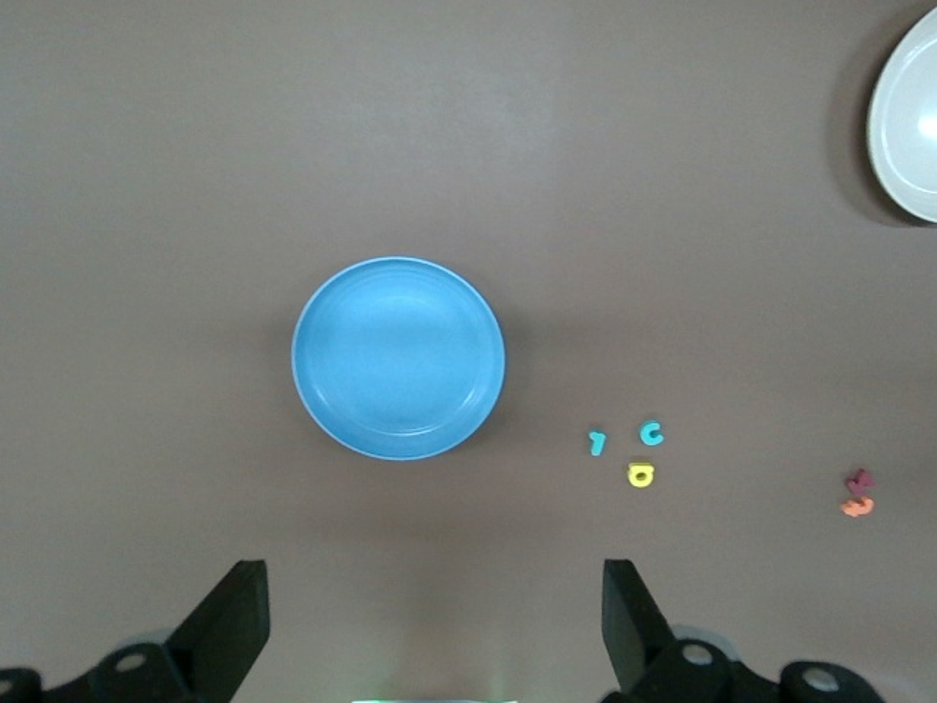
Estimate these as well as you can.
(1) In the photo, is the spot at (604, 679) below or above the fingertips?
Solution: Below
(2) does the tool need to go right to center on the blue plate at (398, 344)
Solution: No
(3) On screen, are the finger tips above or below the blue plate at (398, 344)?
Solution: Below
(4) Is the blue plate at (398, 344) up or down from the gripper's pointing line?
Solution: Up
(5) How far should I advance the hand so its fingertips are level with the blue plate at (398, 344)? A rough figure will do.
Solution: 39 cm
